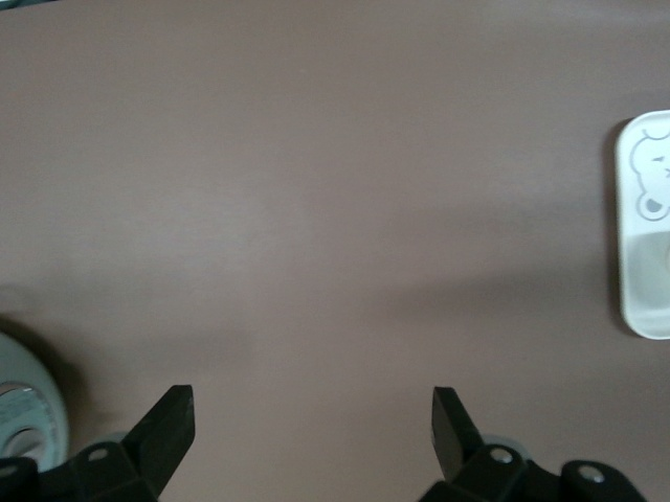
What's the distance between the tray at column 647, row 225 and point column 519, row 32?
23 cm
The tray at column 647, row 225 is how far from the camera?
40 cm
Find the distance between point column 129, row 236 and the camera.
44 cm
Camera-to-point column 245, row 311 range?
43 cm
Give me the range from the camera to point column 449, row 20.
40 cm
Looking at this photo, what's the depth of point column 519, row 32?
40 cm
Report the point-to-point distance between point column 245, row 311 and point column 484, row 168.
29 cm
